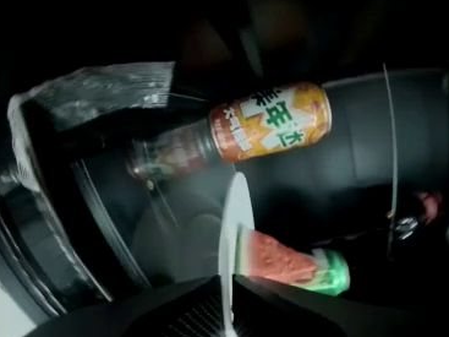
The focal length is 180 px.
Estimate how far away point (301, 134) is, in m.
0.16
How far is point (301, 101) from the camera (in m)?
0.15
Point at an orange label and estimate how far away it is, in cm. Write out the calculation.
Position in the image: (288, 117)
Edges: (264, 91), (277, 151)
Apparent span = √((277 − 264)² + (151 − 91)²) = 61 px
True span ≈ 5.8 cm
Depth = focal length × true span / apparent span = 180 × 5.8 / 61 = 17.1 cm
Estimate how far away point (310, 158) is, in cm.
27.6
